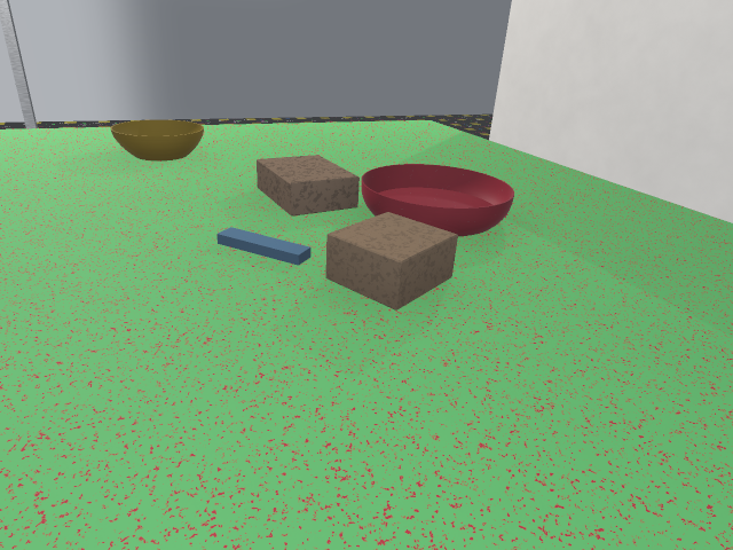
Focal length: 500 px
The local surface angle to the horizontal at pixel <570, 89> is 90 degrees.
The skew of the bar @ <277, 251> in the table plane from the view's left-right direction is 25 degrees.
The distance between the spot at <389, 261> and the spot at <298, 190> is 6 in.
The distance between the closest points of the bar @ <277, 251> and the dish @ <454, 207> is 3 in.
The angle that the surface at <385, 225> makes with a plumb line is 90 degrees.
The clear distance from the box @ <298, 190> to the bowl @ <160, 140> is 5 in.
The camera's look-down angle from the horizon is 26 degrees.
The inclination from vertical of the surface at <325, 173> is 90 degrees.
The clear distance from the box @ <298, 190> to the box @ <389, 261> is 4 in.
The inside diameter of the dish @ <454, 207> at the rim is 5 in.
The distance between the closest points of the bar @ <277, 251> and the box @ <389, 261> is 1 in.
